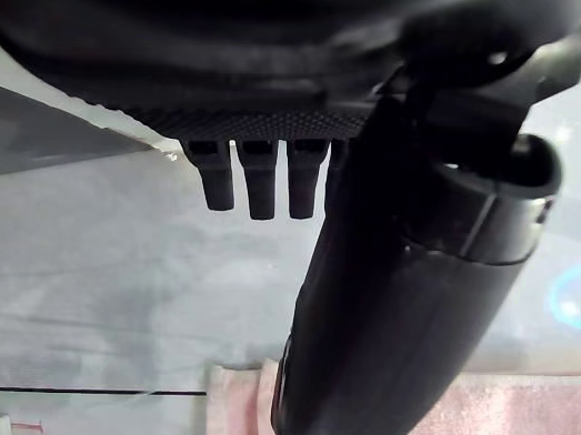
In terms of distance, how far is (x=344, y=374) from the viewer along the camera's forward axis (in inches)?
2.39

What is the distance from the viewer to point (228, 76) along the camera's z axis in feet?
0.168

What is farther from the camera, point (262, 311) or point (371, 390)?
point (262, 311)

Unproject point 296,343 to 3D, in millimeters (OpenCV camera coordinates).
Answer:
(1, 27, 70)

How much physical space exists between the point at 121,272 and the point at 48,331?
0.119 metres

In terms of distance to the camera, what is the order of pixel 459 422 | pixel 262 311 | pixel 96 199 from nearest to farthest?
pixel 459 422, pixel 262 311, pixel 96 199

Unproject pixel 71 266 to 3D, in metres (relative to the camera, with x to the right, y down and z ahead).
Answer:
(-0.234, 0.054, 0.373)

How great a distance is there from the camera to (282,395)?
80 mm

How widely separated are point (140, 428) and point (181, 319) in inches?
5.14

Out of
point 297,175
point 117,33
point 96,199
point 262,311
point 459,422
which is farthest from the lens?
point 96,199

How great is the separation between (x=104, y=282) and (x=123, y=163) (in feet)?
0.409

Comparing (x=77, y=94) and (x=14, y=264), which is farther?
(x=14, y=264)

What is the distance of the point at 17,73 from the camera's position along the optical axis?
17.2 cm

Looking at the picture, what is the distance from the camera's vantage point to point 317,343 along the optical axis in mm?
63

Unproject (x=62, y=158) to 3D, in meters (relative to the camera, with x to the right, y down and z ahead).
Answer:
(-0.231, -0.059, 0.364)

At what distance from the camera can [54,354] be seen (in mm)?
378

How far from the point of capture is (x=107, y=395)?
1.176 feet

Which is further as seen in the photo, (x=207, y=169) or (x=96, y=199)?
(x=96, y=199)

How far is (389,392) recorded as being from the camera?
0.199ft

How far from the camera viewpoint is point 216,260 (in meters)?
0.326

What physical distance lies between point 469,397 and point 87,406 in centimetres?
38.4

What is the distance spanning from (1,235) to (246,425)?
351mm

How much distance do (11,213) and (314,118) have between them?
0.455 meters
